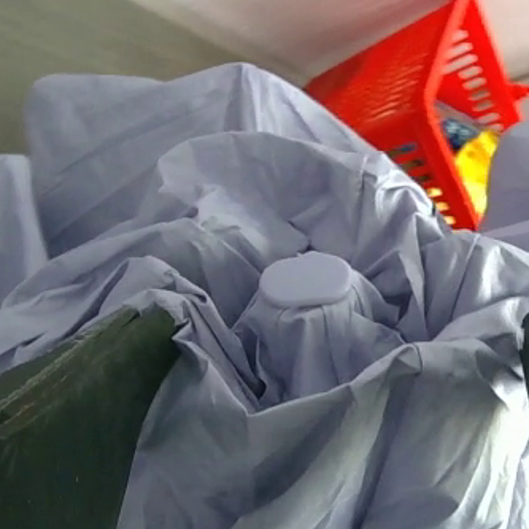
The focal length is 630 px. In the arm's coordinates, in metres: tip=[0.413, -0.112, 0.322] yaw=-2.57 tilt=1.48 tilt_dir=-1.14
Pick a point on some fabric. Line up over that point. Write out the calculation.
Fabric: pixel (348, 471)
Going straight down, the gripper lands: left of the image
Gap right in the image ≈ 0.002 m
Gap up in the image ≈ -0.034 m
Image right, in the arm's axes = (cos(yaw), sin(yaw)) = (cos(-2.57), sin(-2.57)) = (-0.841, -0.541)
Image up, in the arm's axes = (-sin(yaw), cos(yaw)) = (0.541, -0.841)
Move = gap right × image right + gap up × image up = 0.002 × (-0.841, -0.541) + (-0.034) × (0.541, -0.841) = (-0.020, 0.028) m
New position = tip + move = (0.413, -0.112) + (-0.020, 0.028) = (0.393, -0.084) m
Length of the move = √((-0.020)² + 0.028²) = 0.034 m
Lined up before the move (within 0.02 m)? 0.034 ≥ 0.02, so no
